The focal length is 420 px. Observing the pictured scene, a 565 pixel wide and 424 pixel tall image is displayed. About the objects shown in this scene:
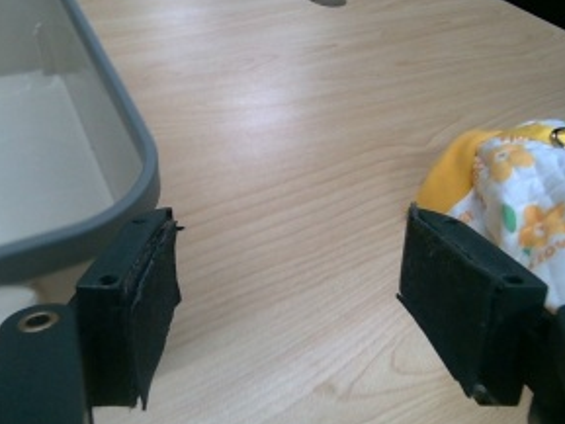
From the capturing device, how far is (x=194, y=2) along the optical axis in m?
0.453

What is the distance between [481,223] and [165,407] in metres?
0.187

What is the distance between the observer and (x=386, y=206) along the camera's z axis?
282 millimetres

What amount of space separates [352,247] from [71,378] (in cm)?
21.2

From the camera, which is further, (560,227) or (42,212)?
(42,212)

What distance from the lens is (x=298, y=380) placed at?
0.194 metres

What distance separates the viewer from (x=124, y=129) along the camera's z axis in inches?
6.93

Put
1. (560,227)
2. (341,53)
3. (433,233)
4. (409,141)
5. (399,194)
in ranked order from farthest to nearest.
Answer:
(341,53) > (409,141) > (399,194) > (560,227) > (433,233)

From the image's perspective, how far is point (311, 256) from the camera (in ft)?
0.800

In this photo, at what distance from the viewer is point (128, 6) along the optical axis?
424 millimetres

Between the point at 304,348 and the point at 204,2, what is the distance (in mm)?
400

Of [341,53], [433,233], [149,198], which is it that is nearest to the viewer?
[433,233]

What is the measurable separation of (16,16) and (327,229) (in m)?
0.267

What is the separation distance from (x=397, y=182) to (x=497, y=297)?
23.6 cm

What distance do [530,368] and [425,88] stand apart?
363 millimetres

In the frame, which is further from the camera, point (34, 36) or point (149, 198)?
point (34, 36)

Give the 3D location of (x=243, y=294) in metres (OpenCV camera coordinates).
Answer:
(-0.021, 0.043, 0.219)

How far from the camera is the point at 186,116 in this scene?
31.3 centimetres

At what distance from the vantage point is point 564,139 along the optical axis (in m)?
0.244

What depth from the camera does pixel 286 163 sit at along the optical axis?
0.970 ft

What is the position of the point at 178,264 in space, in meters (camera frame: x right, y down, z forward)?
(-0.056, 0.029, 0.225)

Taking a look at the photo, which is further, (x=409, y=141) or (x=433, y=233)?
(x=409, y=141)

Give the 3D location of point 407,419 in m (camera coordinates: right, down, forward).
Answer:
(0.055, 0.092, 0.191)
